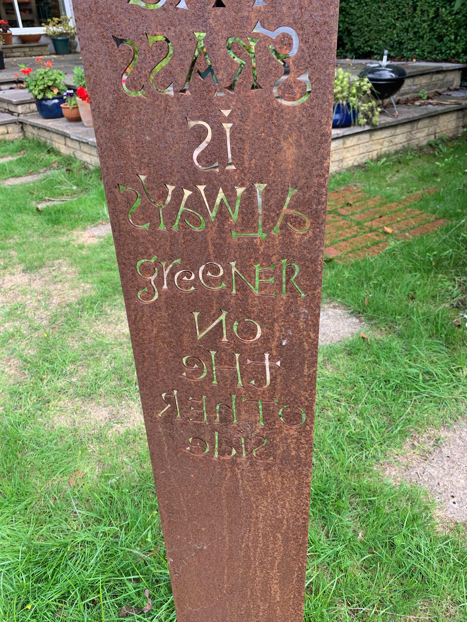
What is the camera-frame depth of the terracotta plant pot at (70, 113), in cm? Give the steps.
Edges: (60, 105), (80, 120)
Actual span across the line of sight ~ 30.4 cm
Span in pixels = sqrt((80 - 60)**2 + (120 - 105)**2) = 25 px
Focal length ~ 510 px
Distance from the camera = focal length * actual span / span in pixels = 510 * 30.4 / 25 = 620.2 cm
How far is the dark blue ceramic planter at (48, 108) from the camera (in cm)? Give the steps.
Edges: (35, 101), (65, 101)
Actual span across the line of sight ~ 36.7 cm
Span in pixels = 65 - 35 = 30 px
Distance from the camera = focal length * actual span / span in pixels = 510 * 36.7 / 30 = 623.9 cm
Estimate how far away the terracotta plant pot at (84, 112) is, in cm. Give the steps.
Edges: (80, 98), (87, 127)
Actual span across the line of sight ~ 33.1 cm
Span in pixels = sqrt((87 - 80)**2 + (127 - 98)**2) = 30 px
Distance from the camera = focal length * actual span / span in pixels = 510 * 33.1 / 30 = 562.7 cm
